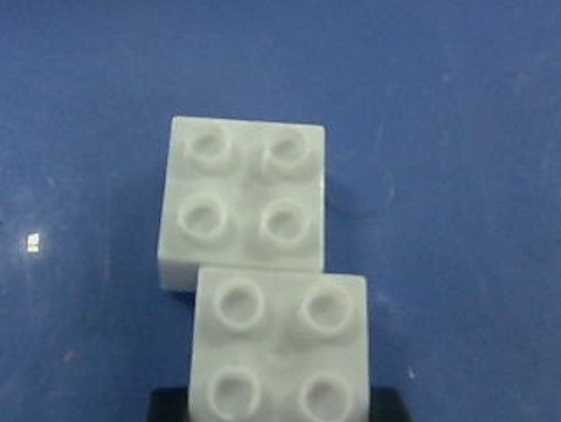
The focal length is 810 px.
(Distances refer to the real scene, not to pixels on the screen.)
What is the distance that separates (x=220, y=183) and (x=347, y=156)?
0.131 feet

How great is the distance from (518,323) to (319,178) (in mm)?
53

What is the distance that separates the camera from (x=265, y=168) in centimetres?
16.3

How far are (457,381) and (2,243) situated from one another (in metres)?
0.099

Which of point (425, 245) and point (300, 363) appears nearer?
point (300, 363)

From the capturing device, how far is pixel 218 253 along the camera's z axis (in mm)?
155

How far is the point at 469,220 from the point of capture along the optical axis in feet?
0.607

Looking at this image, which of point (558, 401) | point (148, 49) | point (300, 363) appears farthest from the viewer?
point (148, 49)

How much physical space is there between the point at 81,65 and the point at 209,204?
6.0cm

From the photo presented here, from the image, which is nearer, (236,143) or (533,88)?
(236,143)

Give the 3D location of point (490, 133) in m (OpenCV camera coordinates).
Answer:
(0.049, -0.018, 0.195)

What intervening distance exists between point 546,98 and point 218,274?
0.320 feet

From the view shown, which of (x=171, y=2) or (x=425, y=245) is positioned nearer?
(x=425, y=245)

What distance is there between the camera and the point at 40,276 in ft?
0.561

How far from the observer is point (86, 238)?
17.5cm

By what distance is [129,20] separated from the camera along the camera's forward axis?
19.9cm

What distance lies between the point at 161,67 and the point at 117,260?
0.166ft

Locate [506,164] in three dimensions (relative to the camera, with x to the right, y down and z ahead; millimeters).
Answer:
(52, -11, 192)

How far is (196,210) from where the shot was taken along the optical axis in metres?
0.158

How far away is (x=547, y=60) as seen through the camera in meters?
0.205

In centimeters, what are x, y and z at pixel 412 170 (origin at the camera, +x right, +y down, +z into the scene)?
(3.0, -1.0, 18.9)

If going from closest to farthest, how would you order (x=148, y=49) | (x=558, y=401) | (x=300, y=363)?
(x=300, y=363), (x=558, y=401), (x=148, y=49)

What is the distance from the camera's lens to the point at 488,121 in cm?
19.6
